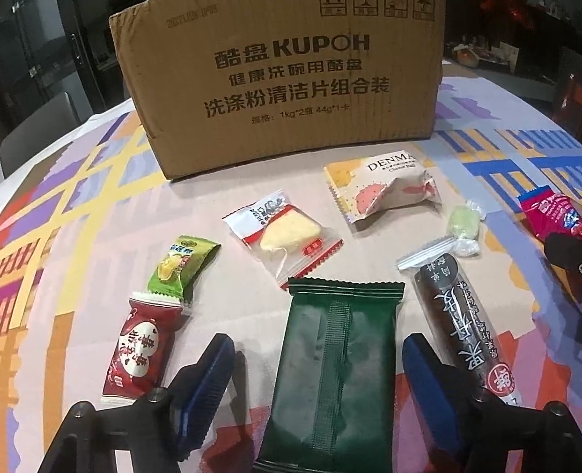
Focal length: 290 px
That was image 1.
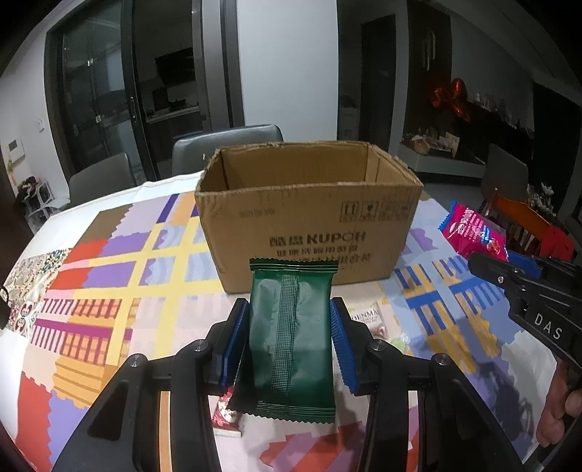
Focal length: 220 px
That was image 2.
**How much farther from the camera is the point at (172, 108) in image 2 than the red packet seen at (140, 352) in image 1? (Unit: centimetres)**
260.9cm.

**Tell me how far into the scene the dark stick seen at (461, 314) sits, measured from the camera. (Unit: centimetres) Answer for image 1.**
Roughly 10.3cm.

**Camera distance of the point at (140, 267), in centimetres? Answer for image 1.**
Roughly 17.5cm.

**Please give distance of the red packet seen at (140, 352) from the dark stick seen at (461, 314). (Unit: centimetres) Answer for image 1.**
Roughly 14.5cm.

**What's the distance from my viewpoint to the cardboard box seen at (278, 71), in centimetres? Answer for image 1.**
Roughly 17.6cm.

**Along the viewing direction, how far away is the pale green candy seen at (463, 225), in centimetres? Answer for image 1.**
Roughly 14.5cm.

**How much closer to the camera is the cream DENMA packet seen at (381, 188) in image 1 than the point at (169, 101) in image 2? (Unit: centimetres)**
252.6cm.

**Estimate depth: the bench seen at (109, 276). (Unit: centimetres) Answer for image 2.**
Roughly 32.0cm.

